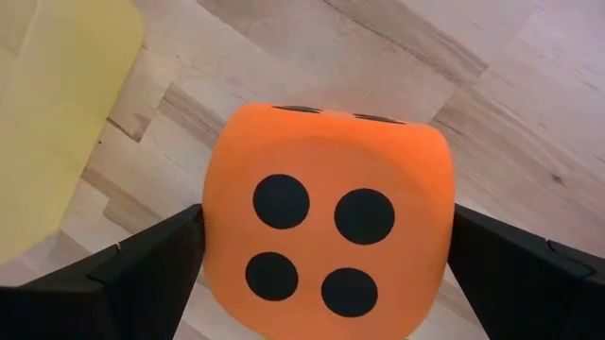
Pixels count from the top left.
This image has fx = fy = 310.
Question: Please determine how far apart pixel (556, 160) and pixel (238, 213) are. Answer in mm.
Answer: 163 millimetres.

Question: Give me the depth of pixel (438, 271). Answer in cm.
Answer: 9.1 centimetres.

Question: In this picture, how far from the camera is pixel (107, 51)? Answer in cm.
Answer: 14.8 centimetres.

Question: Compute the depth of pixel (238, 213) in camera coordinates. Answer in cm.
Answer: 9.5 centimetres.

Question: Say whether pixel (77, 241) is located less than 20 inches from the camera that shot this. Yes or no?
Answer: Yes.

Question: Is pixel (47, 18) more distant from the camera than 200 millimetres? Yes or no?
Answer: No.

